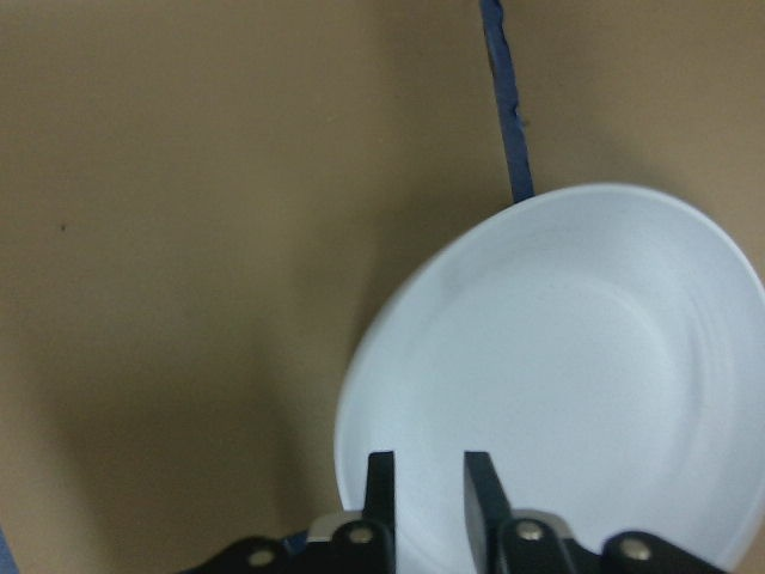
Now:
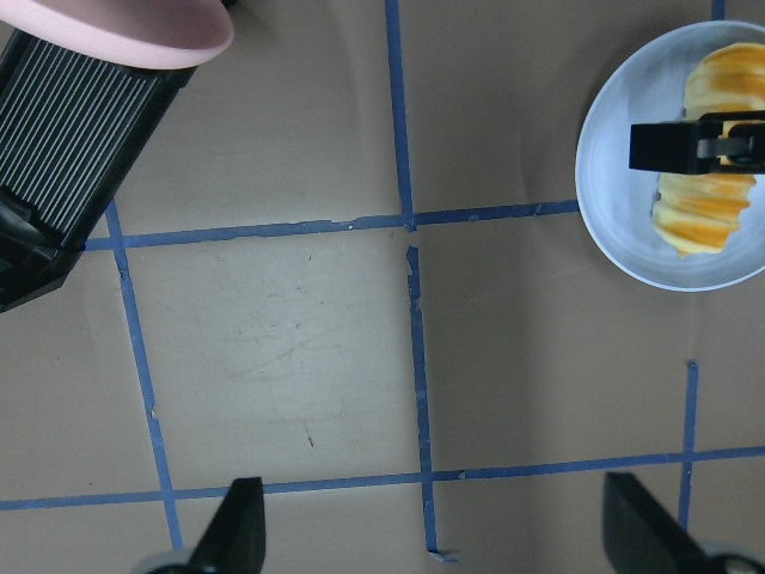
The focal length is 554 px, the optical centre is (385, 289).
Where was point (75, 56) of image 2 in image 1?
out of view
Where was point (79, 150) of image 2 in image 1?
out of view
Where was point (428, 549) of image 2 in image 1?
out of view
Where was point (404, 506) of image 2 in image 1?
out of view
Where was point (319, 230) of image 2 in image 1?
out of view
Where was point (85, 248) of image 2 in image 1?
out of view
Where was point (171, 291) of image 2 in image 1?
out of view
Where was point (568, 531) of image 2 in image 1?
out of view
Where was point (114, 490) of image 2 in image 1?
out of view
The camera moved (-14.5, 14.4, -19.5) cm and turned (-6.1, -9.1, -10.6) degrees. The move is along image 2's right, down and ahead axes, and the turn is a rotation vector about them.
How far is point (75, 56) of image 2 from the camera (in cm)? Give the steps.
Match in image 1: out of view, so can't triangulate
Depth by eye ≈ 40.2 cm
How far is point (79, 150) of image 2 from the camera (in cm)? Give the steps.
Match in image 1: out of view, so can't triangulate
Depth by eye ≈ 41.9 cm
